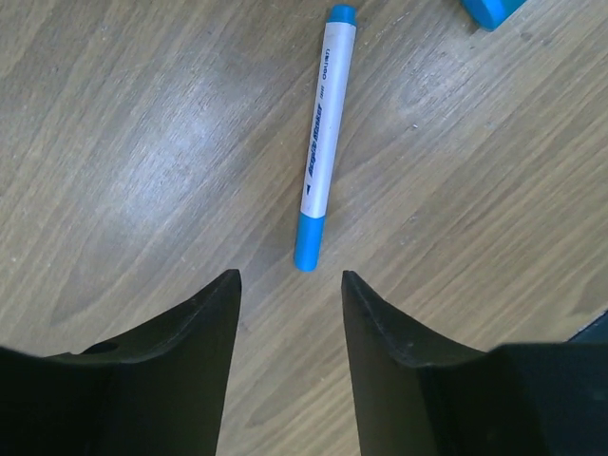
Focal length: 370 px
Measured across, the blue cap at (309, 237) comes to 1.2 cm.
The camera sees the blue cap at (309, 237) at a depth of 18.8 cm.
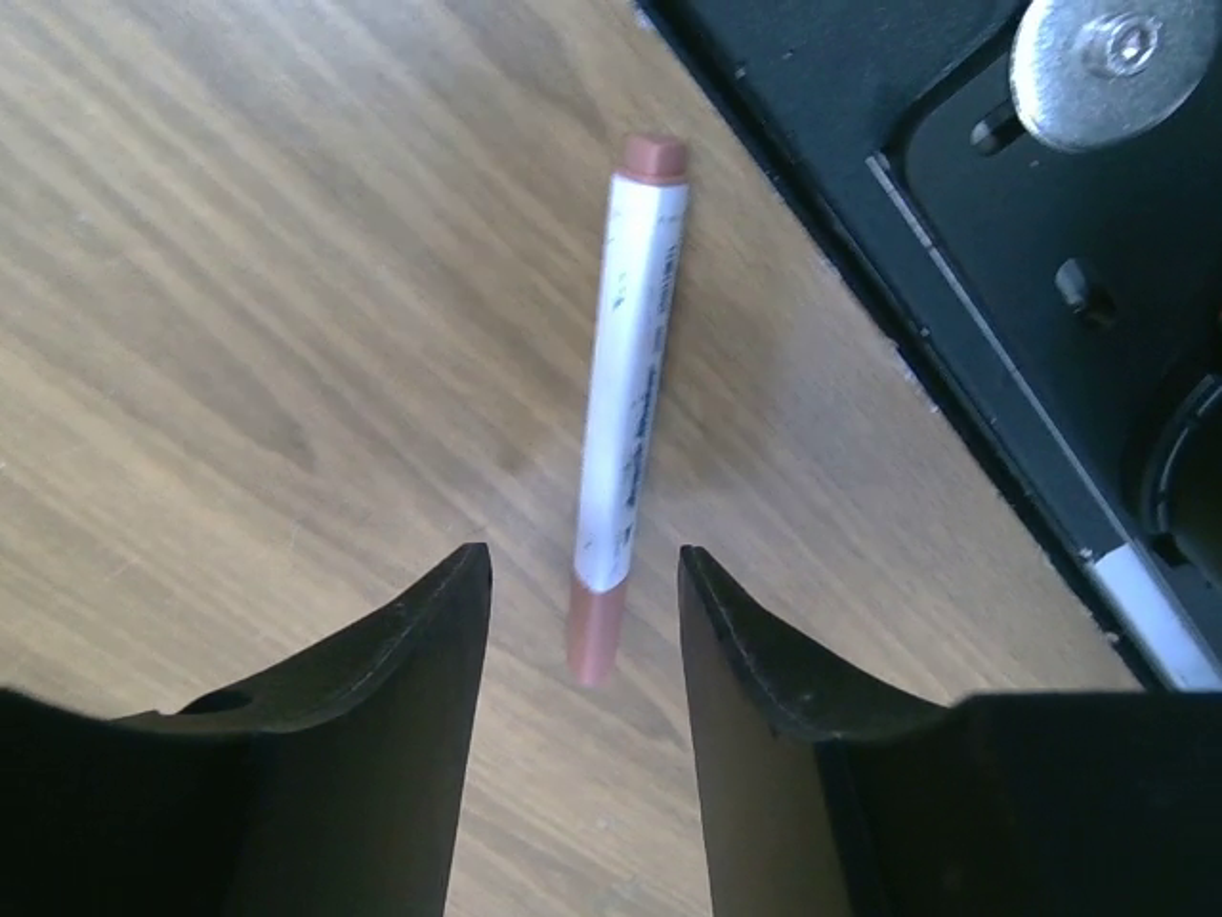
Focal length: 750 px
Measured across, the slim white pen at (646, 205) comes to 1.3 cm.
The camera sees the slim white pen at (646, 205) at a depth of 12.7 cm.
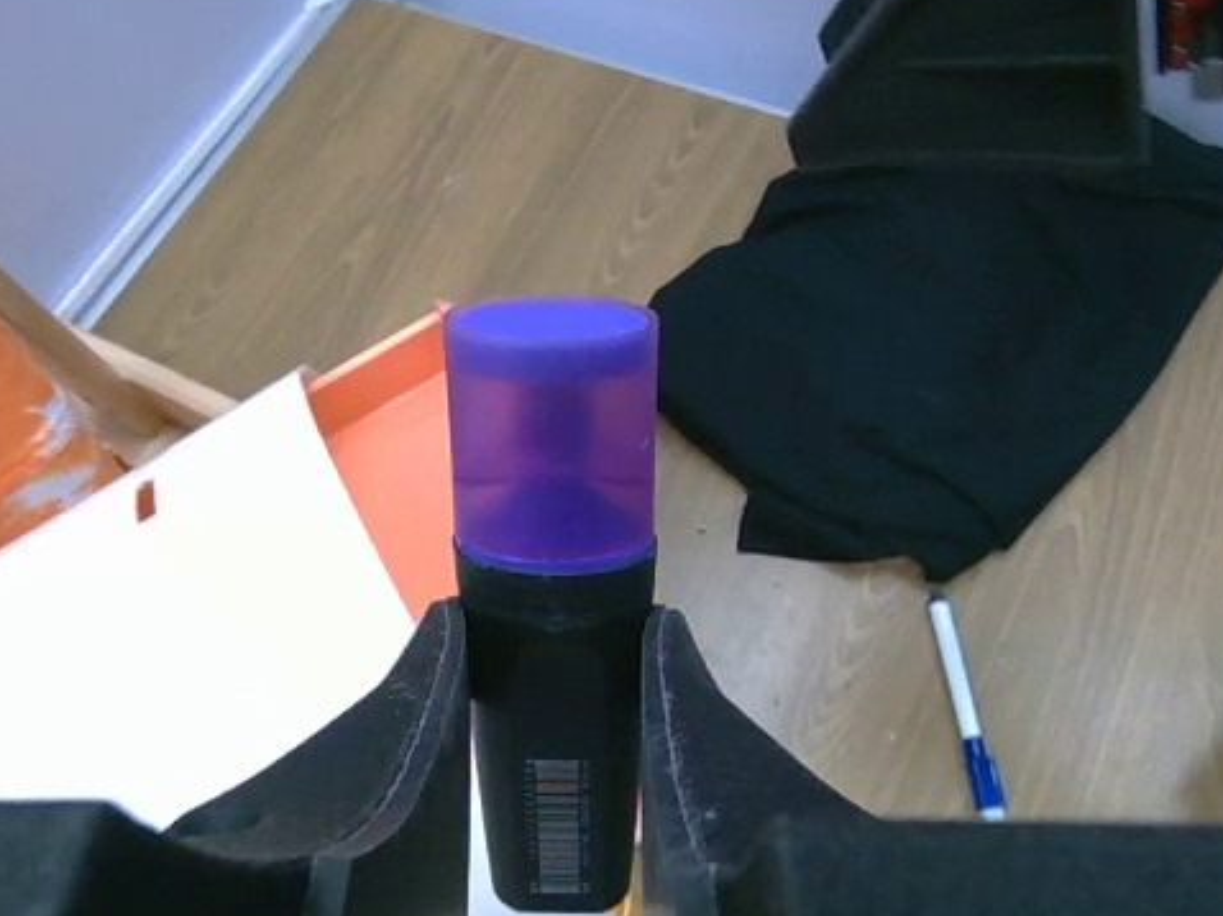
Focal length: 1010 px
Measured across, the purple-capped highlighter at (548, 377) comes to 2.5 cm.
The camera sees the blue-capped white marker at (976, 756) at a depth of 45.7 cm.
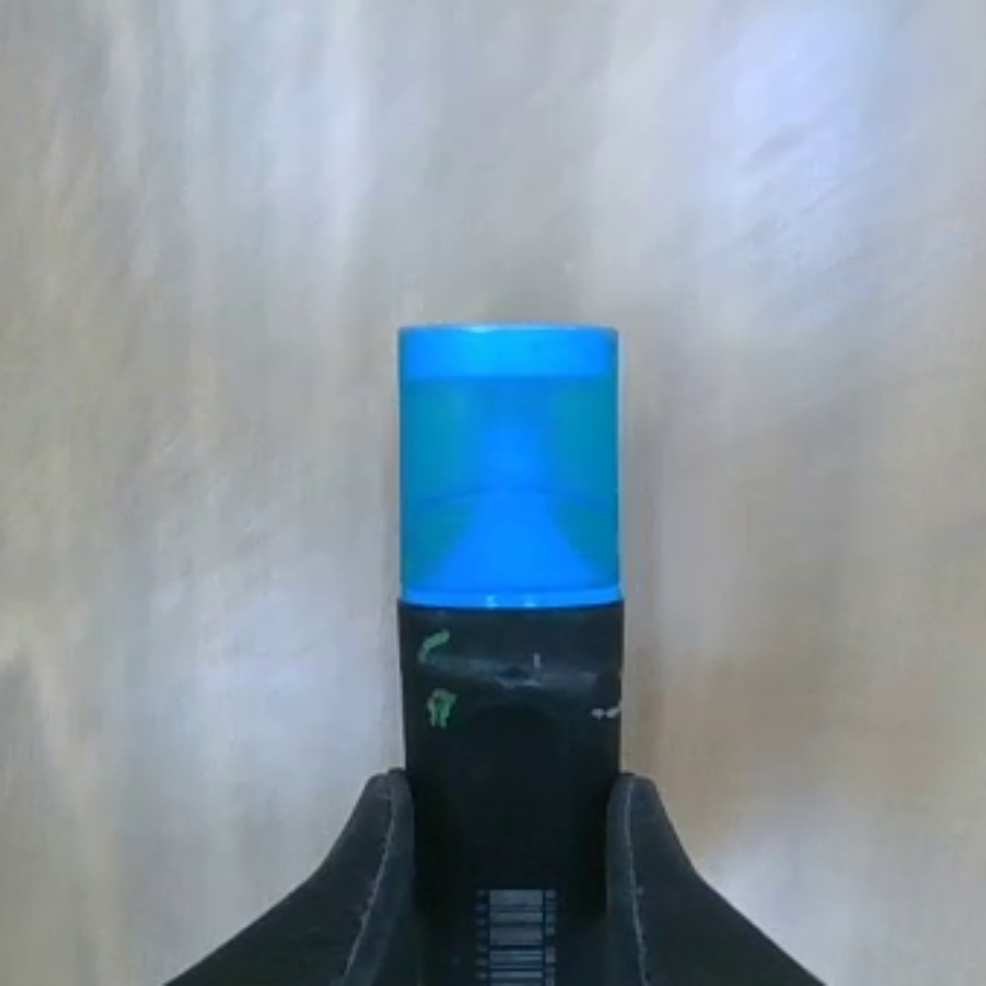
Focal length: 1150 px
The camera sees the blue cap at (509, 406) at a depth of 13.0 cm.
